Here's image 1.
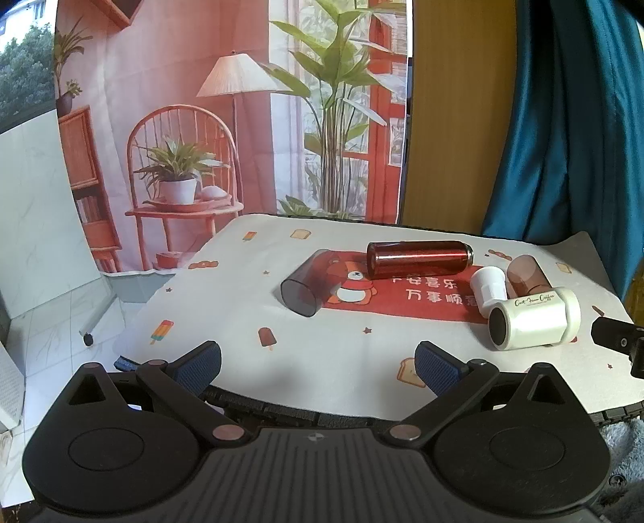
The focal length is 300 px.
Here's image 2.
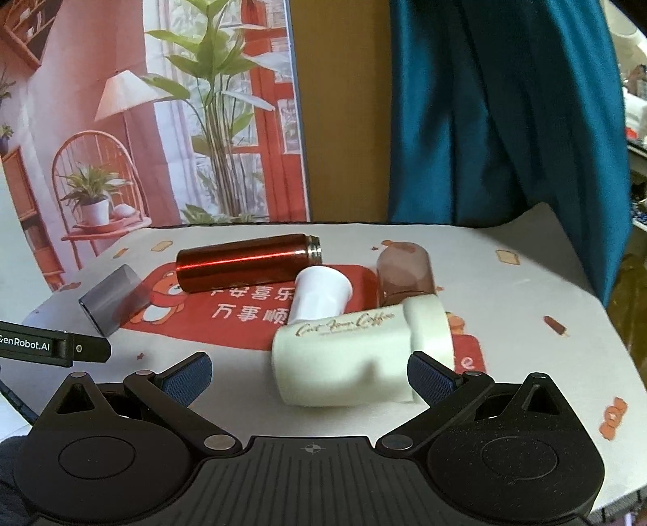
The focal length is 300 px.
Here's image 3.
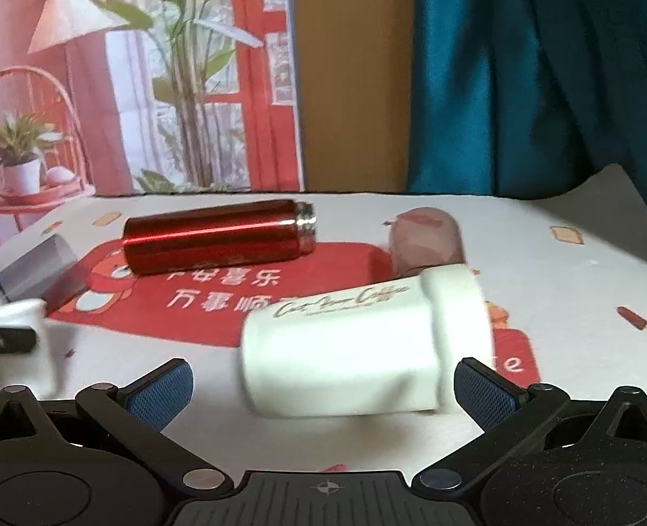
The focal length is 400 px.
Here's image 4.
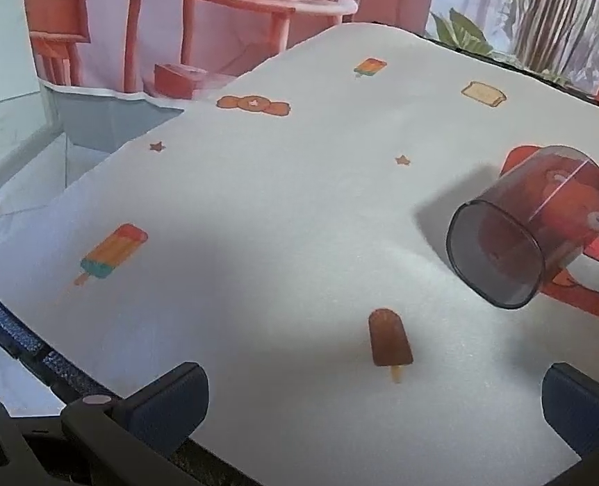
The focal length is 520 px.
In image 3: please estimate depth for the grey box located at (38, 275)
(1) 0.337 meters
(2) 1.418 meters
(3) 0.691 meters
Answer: (1)
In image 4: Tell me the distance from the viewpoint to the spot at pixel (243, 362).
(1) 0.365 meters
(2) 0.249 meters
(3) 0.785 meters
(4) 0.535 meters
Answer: (2)
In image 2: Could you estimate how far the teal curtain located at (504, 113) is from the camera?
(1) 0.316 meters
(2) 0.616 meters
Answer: (1)
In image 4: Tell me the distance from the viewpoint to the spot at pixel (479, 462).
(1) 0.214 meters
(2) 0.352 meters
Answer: (1)
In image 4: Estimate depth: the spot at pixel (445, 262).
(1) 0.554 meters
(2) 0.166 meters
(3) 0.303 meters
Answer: (3)
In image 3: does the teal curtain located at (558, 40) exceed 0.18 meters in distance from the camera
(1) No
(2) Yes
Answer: (2)
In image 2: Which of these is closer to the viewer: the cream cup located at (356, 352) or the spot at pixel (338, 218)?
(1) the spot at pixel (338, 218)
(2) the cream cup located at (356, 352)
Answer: (2)
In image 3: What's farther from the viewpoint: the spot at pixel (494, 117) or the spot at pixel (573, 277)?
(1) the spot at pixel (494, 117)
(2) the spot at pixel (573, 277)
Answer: (1)
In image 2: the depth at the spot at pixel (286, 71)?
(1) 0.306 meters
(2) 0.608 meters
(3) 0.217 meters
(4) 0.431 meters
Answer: (2)
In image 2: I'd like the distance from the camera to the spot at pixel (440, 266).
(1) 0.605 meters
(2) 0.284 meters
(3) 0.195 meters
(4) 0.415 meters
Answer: (4)
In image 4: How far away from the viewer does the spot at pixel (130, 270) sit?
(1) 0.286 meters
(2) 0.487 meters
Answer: (1)
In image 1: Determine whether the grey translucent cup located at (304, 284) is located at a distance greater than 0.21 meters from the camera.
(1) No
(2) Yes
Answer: (2)
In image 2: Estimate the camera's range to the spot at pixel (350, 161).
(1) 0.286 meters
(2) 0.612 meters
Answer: (2)
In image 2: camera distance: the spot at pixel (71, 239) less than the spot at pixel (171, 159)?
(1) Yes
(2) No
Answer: (2)
